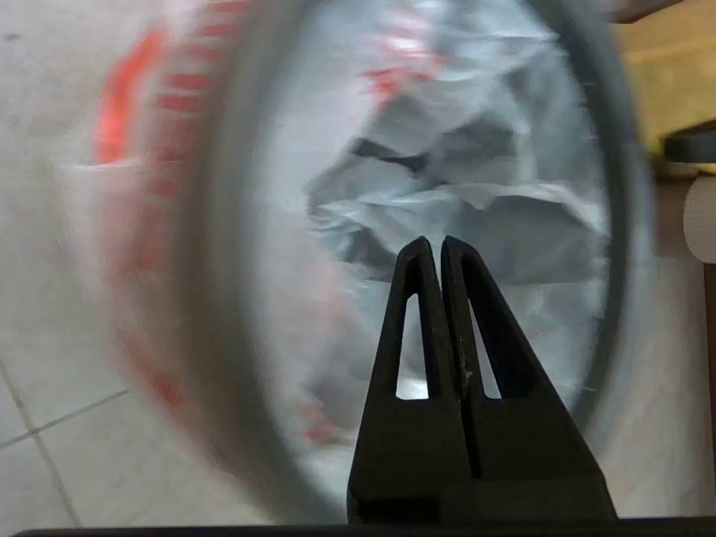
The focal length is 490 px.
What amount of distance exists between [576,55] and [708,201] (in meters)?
0.62

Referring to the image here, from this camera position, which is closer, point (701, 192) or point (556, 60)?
point (556, 60)

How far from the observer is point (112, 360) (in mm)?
381

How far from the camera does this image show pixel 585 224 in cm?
25.5

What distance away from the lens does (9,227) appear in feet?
1.12

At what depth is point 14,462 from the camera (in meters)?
0.35

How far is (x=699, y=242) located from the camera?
28.65 inches

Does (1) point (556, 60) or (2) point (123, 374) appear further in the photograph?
(2) point (123, 374)

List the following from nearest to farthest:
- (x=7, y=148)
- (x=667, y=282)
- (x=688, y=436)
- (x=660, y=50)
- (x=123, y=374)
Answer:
(x=7, y=148), (x=123, y=374), (x=660, y=50), (x=667, y=282), (x=688, y=436)

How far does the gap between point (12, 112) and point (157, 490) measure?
0.30 m

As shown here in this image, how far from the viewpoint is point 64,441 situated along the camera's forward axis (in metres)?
0.36

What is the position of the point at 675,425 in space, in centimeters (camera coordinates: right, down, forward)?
(76.2, 37.8, 110.0)

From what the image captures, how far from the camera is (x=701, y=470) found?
1.25 metres

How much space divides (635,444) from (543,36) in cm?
102.0

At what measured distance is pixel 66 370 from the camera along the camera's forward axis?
14.24 inches

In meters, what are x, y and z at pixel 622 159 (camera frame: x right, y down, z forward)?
(0.139, -0.057, 0.246)

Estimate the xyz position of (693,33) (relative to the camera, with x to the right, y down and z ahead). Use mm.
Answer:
(436, -306, 597)

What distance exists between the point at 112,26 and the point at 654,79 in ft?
2.18

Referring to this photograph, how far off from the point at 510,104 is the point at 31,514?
418 mm

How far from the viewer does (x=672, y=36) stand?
2.011 feet

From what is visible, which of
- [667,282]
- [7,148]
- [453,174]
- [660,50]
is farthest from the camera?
[667,282]

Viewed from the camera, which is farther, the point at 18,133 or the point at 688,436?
the point at 688,436

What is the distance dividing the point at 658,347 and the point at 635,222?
91.1 cm
